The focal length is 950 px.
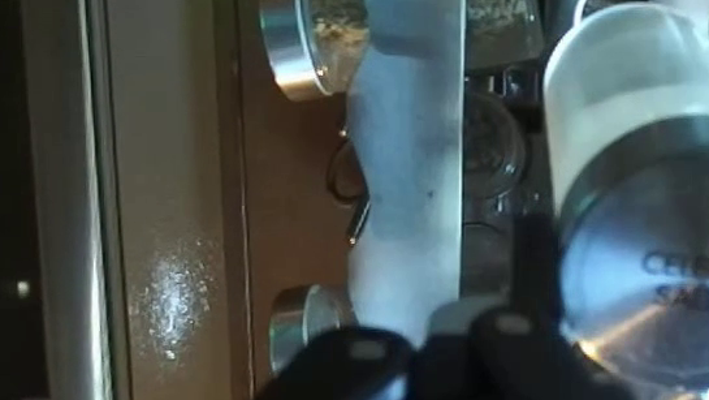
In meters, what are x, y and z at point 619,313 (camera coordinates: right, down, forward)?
(0.041, 0.018, 0.144)

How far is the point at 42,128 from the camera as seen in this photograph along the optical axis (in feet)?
3.166

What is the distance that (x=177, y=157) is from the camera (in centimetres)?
92.6

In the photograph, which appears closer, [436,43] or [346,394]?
[346,394]

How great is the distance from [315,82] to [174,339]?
0.674 metres

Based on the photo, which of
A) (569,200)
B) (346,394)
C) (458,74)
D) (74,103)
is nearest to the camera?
(346,394)

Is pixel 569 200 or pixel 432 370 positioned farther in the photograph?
pixel 569 200

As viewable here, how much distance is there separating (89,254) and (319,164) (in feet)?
0.836

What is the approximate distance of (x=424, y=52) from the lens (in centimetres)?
30.4

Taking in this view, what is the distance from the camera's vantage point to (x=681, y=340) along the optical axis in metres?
0.143

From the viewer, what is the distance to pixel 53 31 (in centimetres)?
94.3

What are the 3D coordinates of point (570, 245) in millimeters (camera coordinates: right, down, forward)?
(33, 7, 142)

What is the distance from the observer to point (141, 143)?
93.5 cm

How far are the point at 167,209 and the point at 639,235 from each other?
82.8 cm

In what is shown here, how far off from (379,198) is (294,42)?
0.059m

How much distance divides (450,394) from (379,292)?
0.208m

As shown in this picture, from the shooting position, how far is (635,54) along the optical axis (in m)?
0.176

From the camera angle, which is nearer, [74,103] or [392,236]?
[392,236]

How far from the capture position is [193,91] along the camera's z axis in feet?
2.983

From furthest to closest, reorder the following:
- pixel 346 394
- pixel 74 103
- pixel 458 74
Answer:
pixel 74 103 → pixel 458 74 → pixel 346 394

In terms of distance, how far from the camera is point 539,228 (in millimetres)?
152

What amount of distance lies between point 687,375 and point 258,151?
769 millimetres

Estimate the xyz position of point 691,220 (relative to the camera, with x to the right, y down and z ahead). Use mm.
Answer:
(50, 3, 137)
